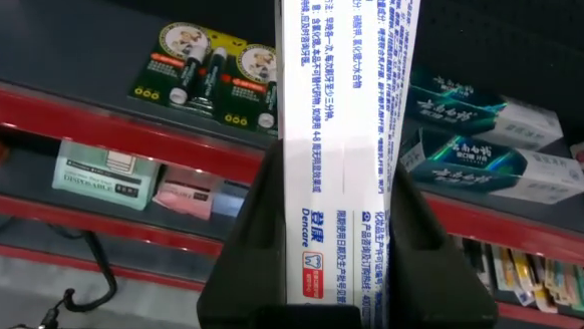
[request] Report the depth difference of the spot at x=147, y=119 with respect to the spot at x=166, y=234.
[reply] about -365 millimeters
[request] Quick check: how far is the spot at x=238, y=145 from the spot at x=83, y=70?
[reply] about 165 millimeters
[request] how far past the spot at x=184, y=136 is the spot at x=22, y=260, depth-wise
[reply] about 650 millimeters
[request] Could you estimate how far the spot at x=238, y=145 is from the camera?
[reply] about 324 millimeters
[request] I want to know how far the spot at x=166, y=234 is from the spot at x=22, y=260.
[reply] about 606 millimeters
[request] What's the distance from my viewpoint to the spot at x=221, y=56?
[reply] about 356 millimeters
